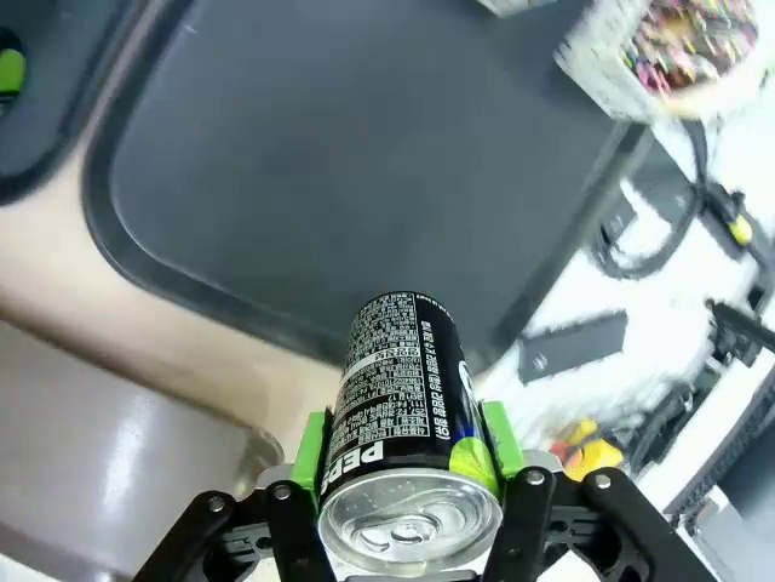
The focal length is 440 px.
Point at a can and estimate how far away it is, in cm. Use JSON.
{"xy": [409, 508], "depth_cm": 10.2}
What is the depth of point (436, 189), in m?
0.230
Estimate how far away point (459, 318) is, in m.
0.271
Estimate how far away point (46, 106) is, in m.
0.151
